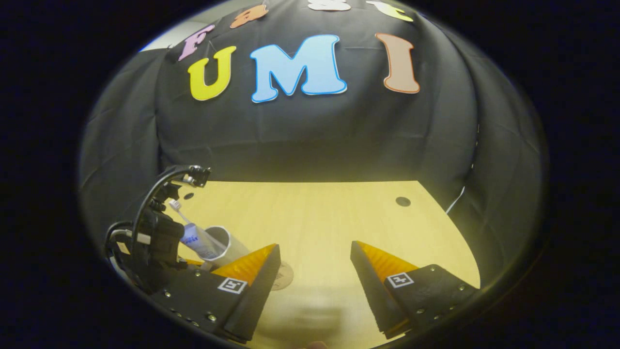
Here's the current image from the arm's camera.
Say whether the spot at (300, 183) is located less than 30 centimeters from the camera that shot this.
no

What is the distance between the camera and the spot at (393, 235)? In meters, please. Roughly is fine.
I'd estimate 0.31 meters.

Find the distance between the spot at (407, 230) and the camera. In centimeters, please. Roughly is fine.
32 centimeters or so.

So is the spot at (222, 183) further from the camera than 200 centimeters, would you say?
no

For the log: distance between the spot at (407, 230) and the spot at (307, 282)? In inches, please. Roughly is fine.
Approximately 11 inches.

